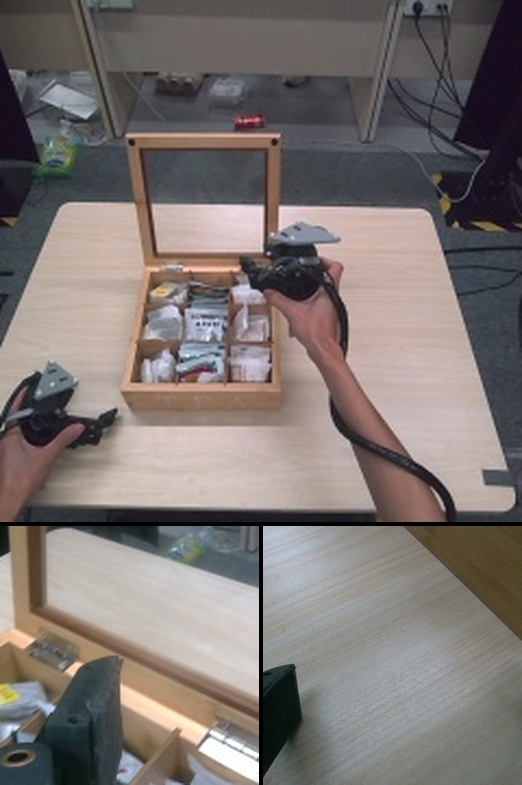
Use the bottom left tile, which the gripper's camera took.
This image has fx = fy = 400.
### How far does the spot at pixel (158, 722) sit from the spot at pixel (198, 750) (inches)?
1.0 inches

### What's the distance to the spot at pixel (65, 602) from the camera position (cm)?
26.3 centimetres

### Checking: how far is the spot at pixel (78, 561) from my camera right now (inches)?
9.8 inches

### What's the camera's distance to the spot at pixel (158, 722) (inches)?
8.3 inches

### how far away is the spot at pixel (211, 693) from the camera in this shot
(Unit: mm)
199 millimetres

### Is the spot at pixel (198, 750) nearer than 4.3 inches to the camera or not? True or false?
false

